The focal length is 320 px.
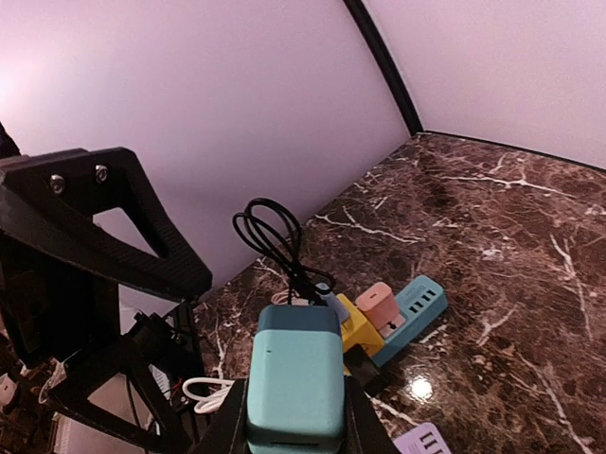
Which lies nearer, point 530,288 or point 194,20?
point 530,288

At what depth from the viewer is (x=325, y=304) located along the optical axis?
1.002 ft

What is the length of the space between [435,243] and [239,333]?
0.37 metres

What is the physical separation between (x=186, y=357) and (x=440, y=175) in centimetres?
59.4

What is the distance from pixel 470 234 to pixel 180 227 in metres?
0.57

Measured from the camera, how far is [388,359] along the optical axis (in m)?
0.37

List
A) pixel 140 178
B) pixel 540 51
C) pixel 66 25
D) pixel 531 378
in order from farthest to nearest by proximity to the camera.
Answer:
pixel 66 25, pixel 540 51, pixel 531 378, pixel 140 178

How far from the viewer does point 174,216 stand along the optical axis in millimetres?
671

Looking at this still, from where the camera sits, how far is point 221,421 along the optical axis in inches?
2.64

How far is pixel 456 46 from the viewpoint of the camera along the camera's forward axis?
0.51 meters

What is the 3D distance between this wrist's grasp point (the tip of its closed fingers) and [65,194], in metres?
0.11

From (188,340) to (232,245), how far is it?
0.799ft

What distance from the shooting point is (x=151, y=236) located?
0.377 feet

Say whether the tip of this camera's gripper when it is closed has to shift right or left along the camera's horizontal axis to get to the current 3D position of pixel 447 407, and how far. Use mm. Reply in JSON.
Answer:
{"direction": "right", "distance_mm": 161}

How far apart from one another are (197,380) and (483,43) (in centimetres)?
76.7

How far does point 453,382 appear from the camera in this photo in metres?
0.30

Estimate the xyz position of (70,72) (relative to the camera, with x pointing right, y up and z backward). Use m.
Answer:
(-0.447, 0.312, -0.491)

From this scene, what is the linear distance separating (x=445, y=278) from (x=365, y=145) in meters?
0.47

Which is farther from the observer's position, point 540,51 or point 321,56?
point 321,56

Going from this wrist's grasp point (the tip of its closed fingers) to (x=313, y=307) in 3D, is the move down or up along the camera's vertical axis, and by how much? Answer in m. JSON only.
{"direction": "up", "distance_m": 0.027}

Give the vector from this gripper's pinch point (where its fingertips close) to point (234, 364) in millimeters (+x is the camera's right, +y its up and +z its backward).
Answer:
(-99, -174, -407)

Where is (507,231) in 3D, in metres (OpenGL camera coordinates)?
(0.310, -0.005, -0.401)

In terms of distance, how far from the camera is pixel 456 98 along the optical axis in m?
0.61

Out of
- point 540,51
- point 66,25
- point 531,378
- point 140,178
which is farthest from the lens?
point 66,25

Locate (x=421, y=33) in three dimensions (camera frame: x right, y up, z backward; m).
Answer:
(0.268, 0.408, -0.562)

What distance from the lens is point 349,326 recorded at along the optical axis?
327mm

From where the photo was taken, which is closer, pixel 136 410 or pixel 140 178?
pixel 140 178
